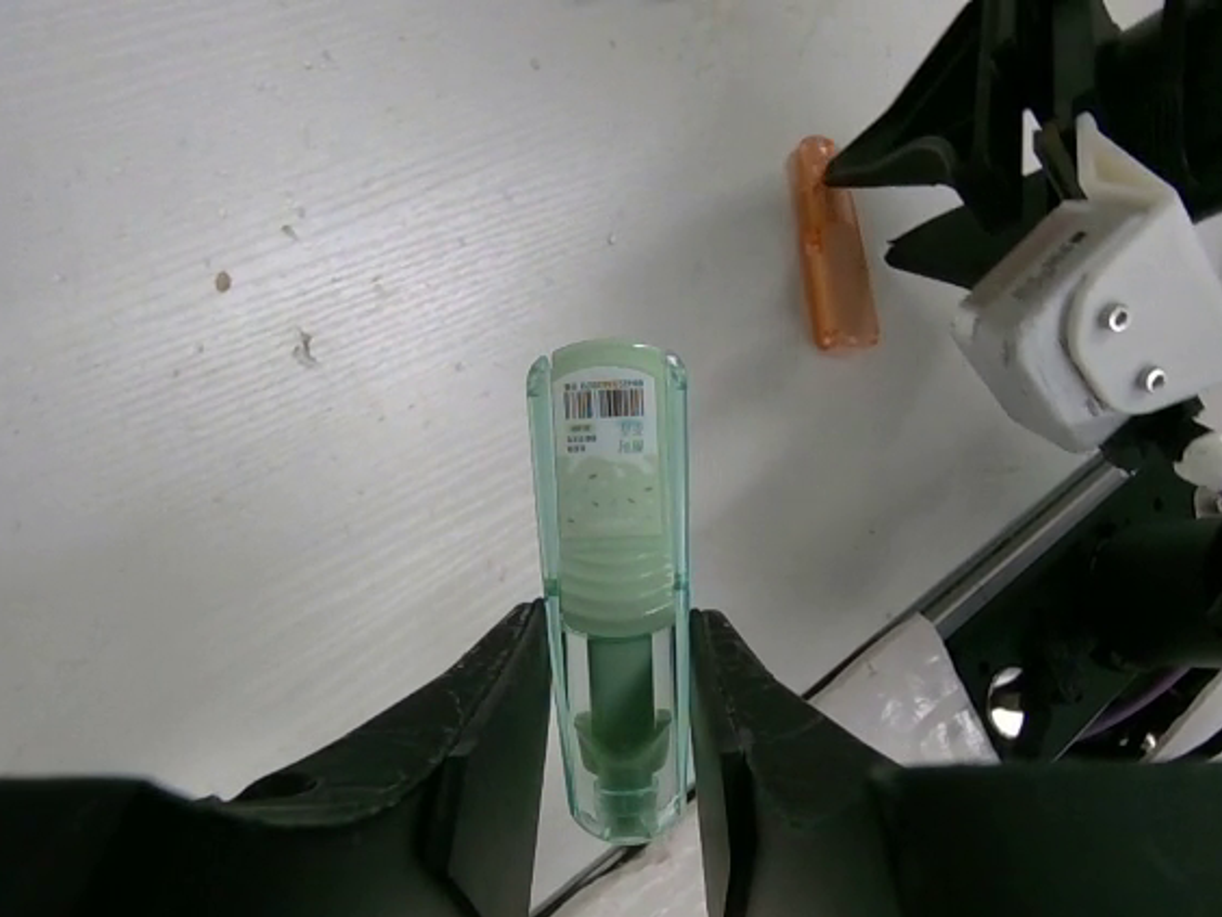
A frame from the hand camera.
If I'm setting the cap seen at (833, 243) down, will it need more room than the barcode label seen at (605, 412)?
Yes.
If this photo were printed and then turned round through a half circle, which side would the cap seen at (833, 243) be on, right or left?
Left.
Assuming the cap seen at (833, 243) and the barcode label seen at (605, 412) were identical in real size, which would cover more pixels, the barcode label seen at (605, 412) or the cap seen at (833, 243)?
The barcode label.
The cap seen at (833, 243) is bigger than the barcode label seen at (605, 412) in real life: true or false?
True.
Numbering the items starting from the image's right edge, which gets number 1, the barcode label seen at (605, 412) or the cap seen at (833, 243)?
The cap.
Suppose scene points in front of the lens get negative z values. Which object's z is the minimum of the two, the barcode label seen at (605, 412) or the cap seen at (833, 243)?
The cap.
